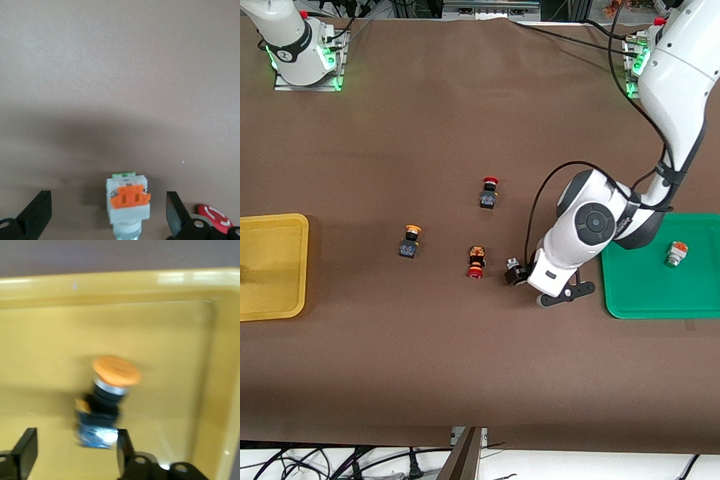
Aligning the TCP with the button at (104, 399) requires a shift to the right.
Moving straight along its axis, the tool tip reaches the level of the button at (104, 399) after 0.7 in.
